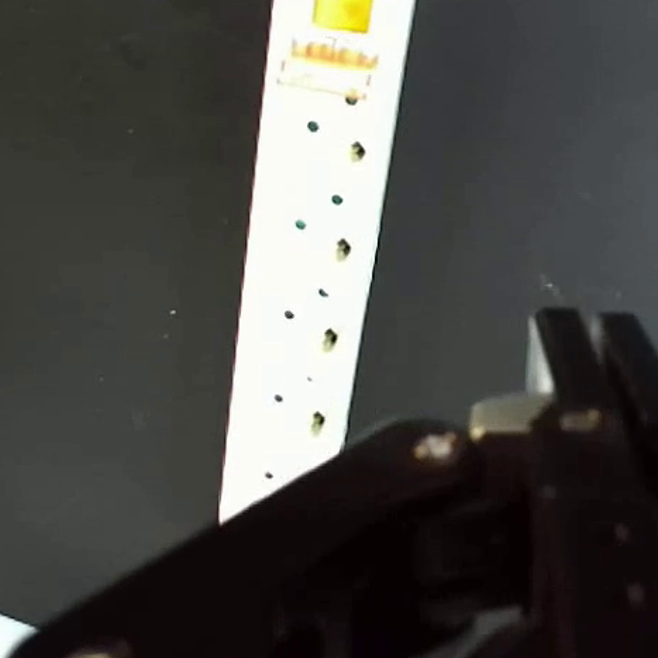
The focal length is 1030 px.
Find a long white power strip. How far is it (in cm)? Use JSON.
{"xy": [305, 179], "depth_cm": 41.0}
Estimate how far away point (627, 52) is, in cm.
40.8
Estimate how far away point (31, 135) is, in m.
0.443
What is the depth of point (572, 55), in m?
0.410
